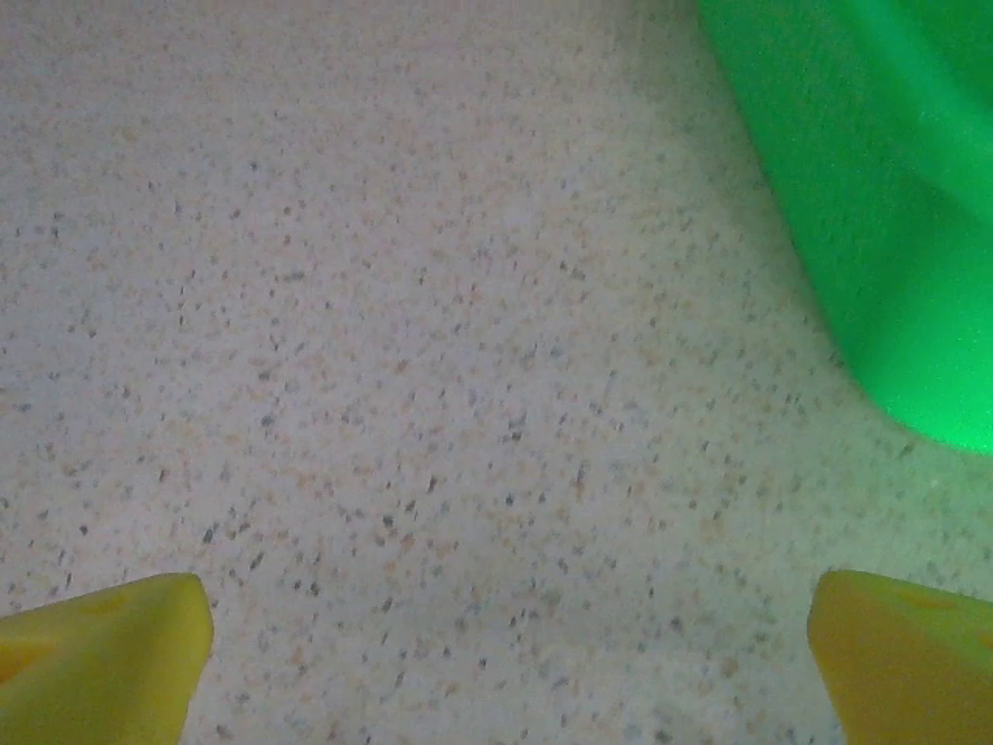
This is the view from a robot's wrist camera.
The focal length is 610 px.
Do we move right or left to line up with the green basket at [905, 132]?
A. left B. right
B

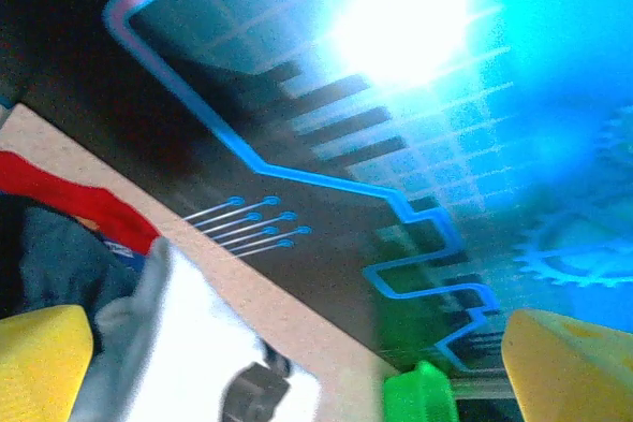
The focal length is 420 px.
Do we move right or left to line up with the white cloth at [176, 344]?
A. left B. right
A

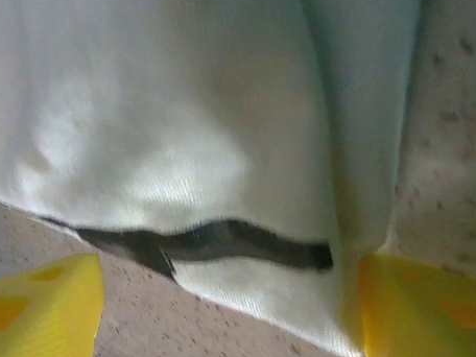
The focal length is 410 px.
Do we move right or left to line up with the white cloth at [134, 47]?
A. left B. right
A

